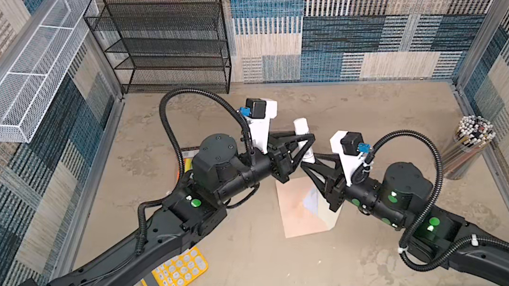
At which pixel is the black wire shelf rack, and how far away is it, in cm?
(157, 37), 111.7 cm
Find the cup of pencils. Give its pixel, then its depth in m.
(473, 133), 0.862 m
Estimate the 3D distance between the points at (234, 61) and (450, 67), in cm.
73.9
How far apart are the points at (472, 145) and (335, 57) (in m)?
0.51
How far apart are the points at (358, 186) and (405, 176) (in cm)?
9.6
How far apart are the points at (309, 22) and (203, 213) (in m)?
0.72
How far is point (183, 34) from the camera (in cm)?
111.4
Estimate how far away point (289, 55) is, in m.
1.17
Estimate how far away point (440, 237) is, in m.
0.55
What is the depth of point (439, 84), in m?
1.24
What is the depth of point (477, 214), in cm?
92.8
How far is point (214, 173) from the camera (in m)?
0.53
